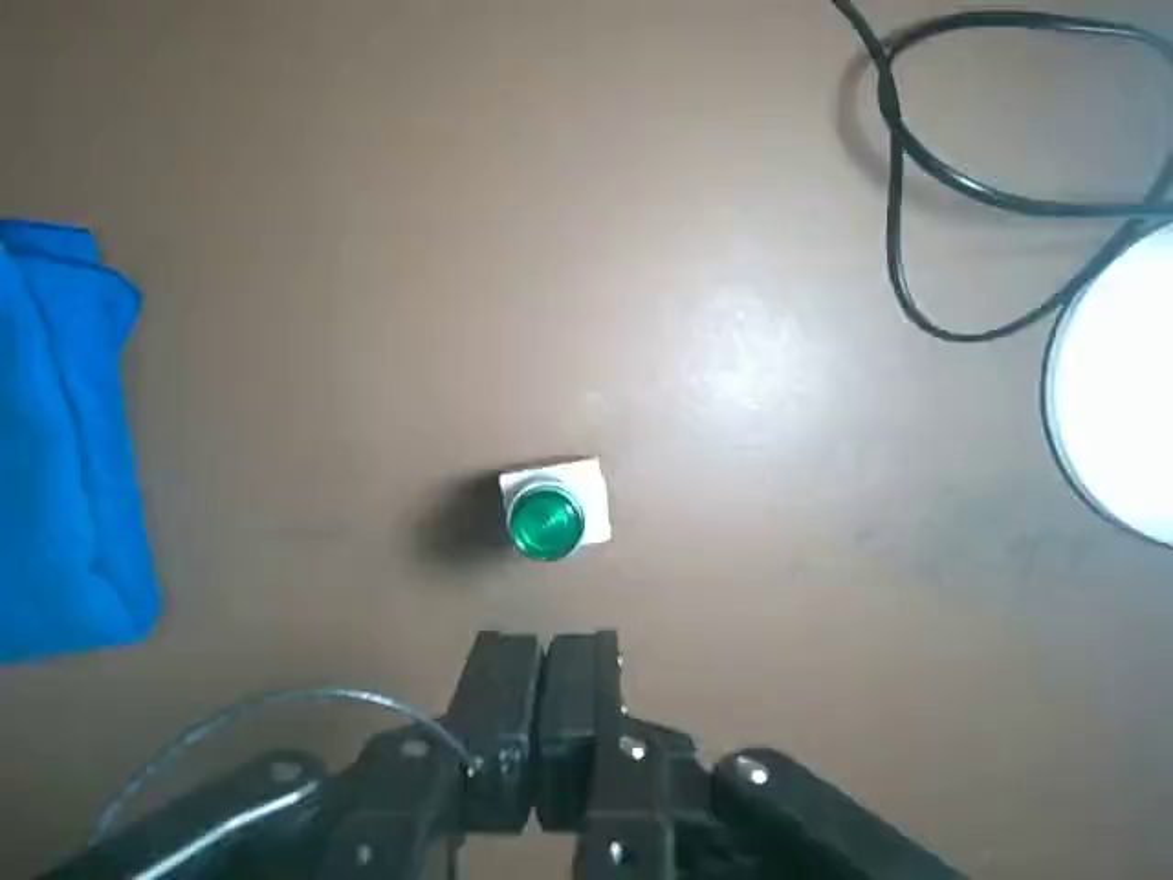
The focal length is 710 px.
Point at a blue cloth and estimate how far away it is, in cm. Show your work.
Position in the image: (65, 440)
Opposite edges: (80, 228), (80, 651)
Span in the image = 651 - 228 = 423 px
Real span ≈ 17.5 cm
Distance = focal length × real span / span in the image = 710 × 17.5 / 423 = 29.4 cm
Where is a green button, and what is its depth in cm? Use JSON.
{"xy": [547, 517], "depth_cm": 22.4}
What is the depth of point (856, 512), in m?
0.30
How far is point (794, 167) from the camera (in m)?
0.29
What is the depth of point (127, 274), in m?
0.30
